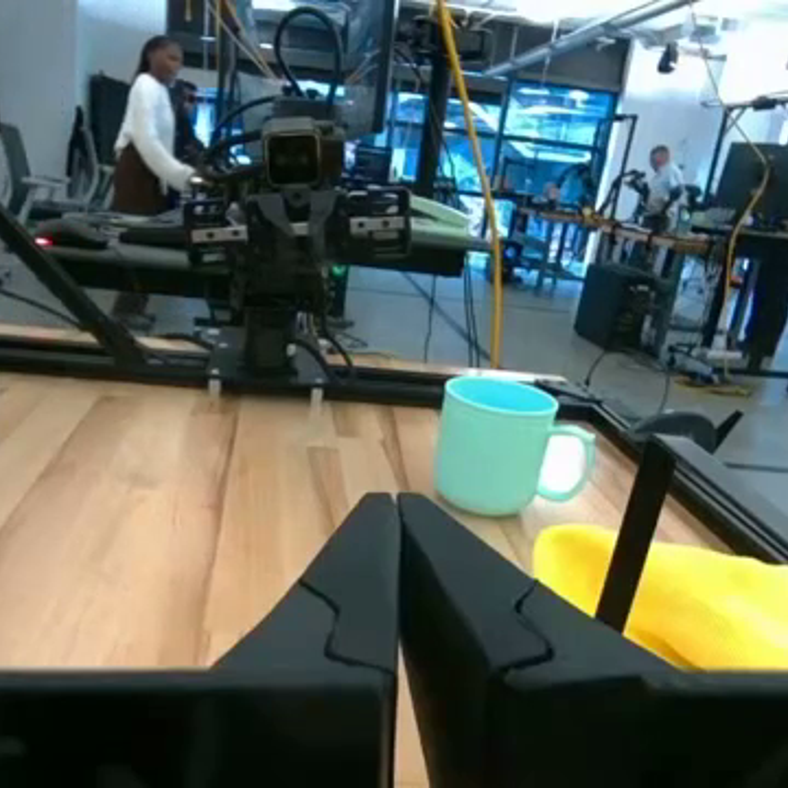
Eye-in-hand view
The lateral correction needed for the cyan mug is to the right.
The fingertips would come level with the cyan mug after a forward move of 39.0 cm.
